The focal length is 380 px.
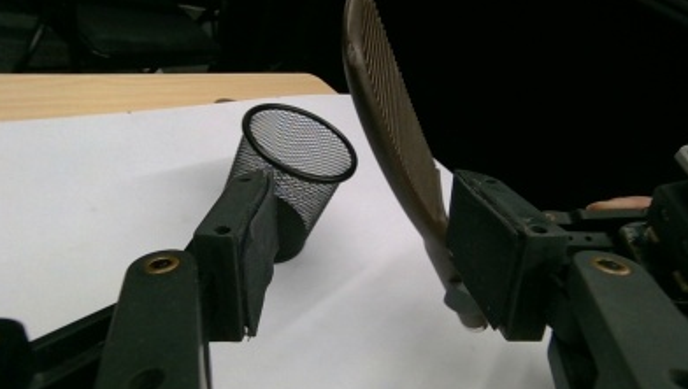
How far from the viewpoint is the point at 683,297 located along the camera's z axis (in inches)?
7.23

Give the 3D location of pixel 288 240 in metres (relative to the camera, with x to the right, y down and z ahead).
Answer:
(-0.044, 0.037, 0.304)

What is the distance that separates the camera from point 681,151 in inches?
6.89

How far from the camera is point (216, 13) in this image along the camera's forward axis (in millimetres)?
1204

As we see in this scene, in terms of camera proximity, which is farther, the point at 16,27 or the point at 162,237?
the point at 16,27

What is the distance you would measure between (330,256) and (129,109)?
0.886 ft

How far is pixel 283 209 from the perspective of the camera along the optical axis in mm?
277

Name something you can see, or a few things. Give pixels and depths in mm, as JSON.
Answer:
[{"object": "comb", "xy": [388, 113], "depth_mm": 129}, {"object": "cup", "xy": [295, 174], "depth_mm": 251}]

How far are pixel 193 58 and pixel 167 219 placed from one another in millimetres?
895

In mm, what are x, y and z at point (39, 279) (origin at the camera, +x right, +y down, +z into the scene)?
(-183, 51, 224)

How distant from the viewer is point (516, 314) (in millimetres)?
80

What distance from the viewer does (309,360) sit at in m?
0.265

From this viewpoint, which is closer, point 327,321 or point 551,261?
point 551,261

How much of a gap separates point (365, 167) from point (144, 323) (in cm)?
45.1

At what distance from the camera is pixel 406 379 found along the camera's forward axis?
0.949 ft

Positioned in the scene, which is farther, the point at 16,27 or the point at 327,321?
the point at 16,27

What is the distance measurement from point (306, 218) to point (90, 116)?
0.749ft

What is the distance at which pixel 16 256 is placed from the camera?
22.7 centimetres
